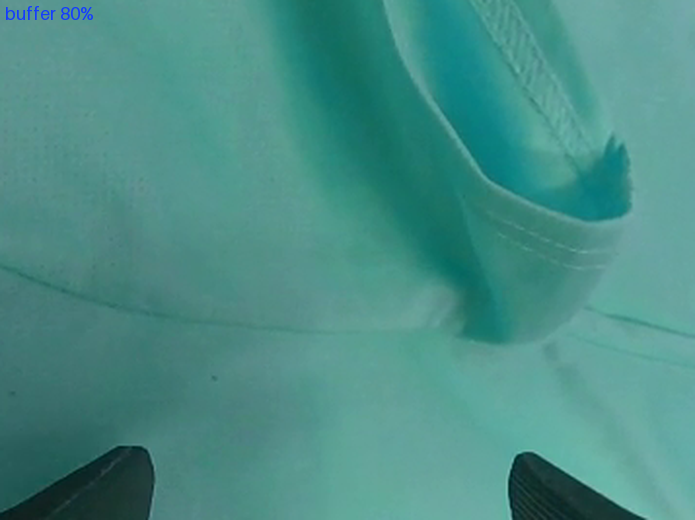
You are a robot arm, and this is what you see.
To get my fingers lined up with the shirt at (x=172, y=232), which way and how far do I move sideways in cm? Left 3.4 cm.
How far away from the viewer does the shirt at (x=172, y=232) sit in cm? About 16.7 cm.
